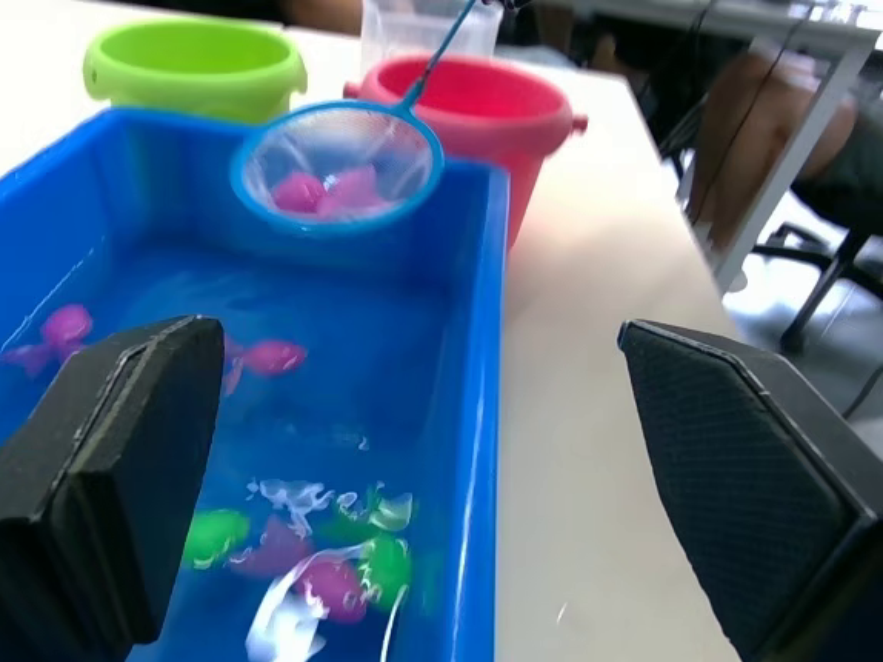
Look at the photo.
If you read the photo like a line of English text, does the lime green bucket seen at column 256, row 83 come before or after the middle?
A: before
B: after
A
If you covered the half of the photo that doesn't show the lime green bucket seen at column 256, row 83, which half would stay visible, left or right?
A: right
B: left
B
